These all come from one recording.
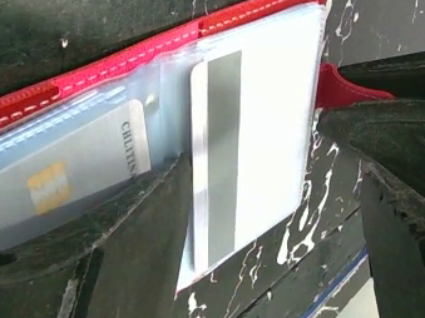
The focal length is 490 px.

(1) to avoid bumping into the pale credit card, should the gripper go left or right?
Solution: right
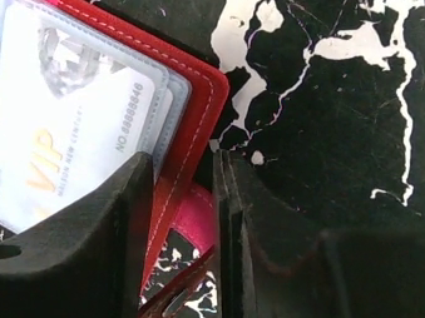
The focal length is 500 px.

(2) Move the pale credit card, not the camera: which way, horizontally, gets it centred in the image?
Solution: right
